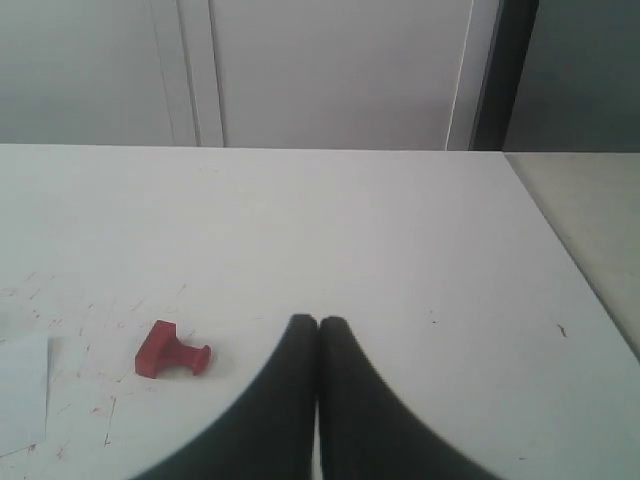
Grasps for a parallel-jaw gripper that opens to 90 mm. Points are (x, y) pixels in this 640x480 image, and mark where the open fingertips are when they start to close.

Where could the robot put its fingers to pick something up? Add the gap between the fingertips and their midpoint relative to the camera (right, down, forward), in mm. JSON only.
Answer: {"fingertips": [[121, 375], [221, 342]], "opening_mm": 81, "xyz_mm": [-120, 115, 409]}

